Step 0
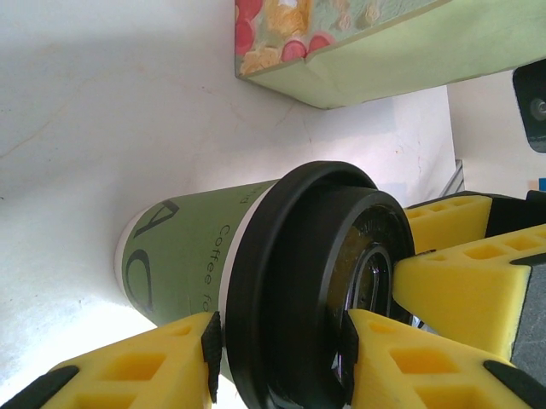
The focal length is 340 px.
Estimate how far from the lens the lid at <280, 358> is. 8.2 centimeters
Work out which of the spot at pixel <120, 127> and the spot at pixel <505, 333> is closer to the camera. the spot at pixel <505, 333>
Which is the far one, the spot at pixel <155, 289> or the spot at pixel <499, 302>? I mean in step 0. the spot at pixel <155, 289>
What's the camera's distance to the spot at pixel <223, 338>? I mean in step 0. 9.2 centimeters
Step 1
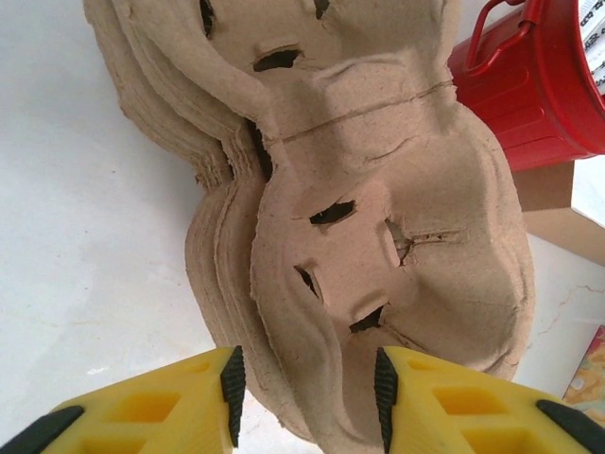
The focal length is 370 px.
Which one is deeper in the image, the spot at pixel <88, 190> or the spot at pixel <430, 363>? the spot at pixel <88, 190>
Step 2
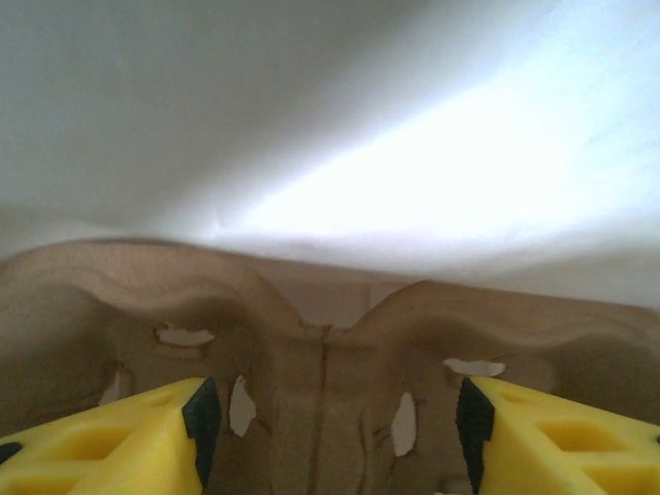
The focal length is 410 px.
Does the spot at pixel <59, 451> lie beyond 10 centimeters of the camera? no
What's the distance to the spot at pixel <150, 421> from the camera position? 7.0 centimeters
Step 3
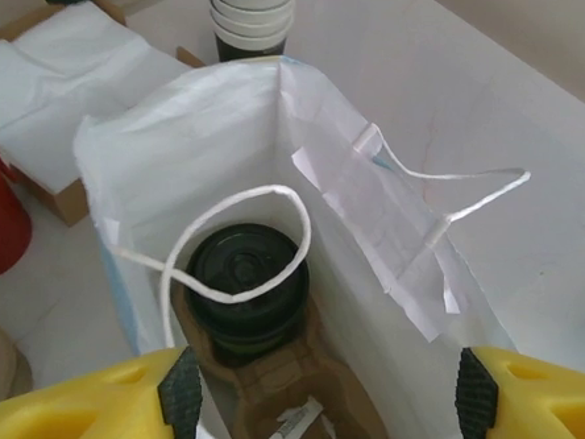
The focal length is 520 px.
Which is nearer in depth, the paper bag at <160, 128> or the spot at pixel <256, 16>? the paper bag at <160, 128>
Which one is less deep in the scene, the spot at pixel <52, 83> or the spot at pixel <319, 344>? the spot at pixel <319, 344>
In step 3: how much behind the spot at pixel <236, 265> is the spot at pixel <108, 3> 22.5 centimeters
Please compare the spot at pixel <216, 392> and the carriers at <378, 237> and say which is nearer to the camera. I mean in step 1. the spot at pixel <216, 392>
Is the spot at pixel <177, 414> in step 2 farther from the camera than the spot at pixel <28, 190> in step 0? no
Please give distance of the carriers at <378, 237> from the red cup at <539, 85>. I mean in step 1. 10.4 centimeters
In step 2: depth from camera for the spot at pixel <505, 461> 7.0 centimeters
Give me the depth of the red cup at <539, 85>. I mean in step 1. 16.9 centimeters
